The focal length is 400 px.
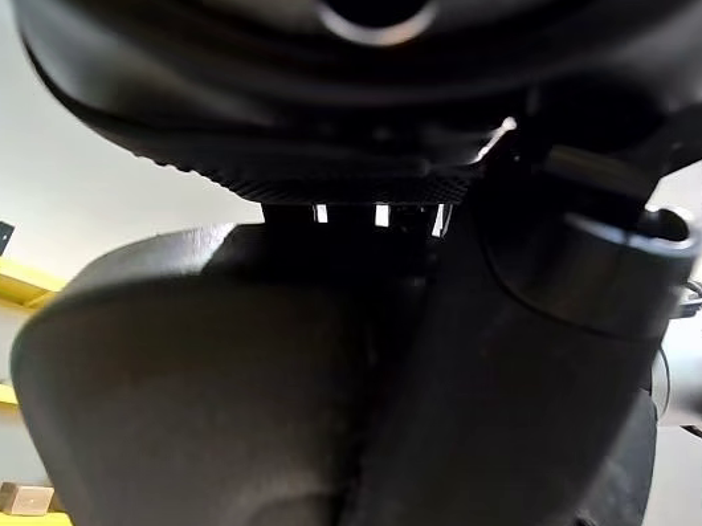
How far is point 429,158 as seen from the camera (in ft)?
0.201

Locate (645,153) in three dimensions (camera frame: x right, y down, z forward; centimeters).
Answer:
(4.1, -1.5, 5.3)

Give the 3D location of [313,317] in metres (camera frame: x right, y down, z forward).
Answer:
(-0.008, 0.011, 0.082)

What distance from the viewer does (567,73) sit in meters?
0.049

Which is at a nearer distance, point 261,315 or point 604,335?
point 604,335

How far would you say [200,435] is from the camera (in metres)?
0.086

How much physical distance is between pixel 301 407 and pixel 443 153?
58mm

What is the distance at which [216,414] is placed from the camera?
85 millimetres

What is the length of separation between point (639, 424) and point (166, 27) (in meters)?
0.201

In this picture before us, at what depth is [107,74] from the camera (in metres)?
0.059

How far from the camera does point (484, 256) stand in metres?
0.059

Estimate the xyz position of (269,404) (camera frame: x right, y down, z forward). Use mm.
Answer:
(-17, 30, 84)

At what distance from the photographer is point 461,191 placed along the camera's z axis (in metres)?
0.068

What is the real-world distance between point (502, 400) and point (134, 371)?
7.1 centimetres

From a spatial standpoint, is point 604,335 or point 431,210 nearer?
point 604,335

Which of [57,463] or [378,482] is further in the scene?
[57,463]

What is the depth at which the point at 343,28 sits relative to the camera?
0.052 metres

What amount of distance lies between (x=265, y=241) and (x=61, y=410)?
0.054 metres

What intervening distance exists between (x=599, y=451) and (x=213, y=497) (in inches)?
3.08

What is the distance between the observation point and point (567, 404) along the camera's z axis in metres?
0.060
